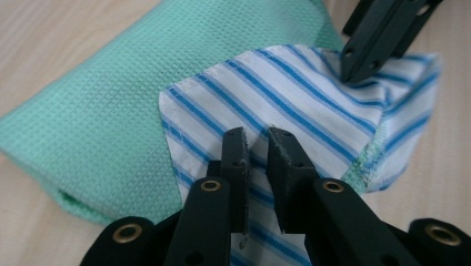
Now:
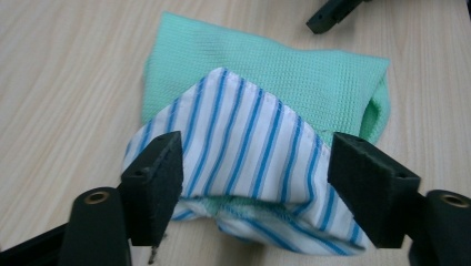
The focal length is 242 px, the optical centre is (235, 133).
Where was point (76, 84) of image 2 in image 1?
out of view
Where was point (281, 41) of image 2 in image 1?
out of view
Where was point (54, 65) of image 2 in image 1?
out of view
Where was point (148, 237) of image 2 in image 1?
on the gripper
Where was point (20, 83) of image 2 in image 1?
out of view
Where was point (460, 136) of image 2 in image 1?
out of view
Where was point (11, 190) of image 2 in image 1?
out of view
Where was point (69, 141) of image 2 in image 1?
out of view
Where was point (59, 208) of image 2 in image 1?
out of view
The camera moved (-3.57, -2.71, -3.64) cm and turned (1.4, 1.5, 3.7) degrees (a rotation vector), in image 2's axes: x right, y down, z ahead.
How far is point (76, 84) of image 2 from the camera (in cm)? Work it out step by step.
Match in image 1: out of view, so can't triangulate
Estimated depth ≈ 18.8 cm
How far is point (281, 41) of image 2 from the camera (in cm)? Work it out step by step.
Match in image 1: out of view, so can't triangulate
Estimated depth ≈ 21.1 cm
